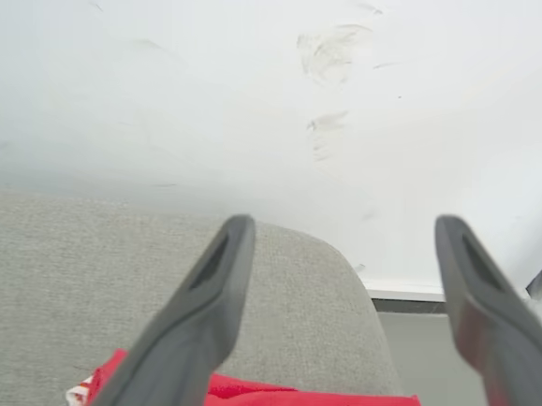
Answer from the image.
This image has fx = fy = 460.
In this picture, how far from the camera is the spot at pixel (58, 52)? Maybe 48 cm.
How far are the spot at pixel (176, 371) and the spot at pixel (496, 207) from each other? I get 66 cm.
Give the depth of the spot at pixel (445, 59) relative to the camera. It's roughly 49 cm from the lens.
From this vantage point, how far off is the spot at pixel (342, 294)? I'd estimate 38 cm.
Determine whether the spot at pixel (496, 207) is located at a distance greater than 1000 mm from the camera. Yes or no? no
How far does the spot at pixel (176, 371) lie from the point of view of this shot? It's about 7 cm away.
